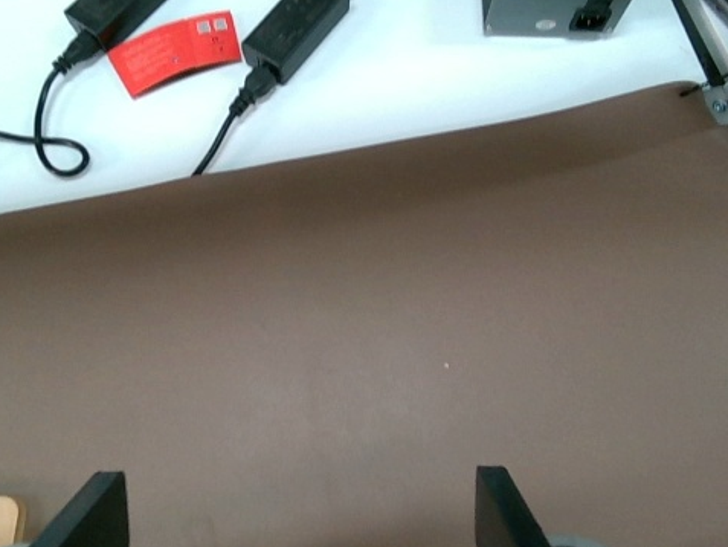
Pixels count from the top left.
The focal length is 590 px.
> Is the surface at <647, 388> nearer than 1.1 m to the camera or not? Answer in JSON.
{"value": true}
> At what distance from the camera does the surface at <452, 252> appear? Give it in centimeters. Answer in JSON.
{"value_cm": 48.2}
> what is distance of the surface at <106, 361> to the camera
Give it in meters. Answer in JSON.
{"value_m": 0.447}
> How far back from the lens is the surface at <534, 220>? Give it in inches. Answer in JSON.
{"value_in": 19.4}
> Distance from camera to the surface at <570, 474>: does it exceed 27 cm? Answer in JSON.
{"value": true}
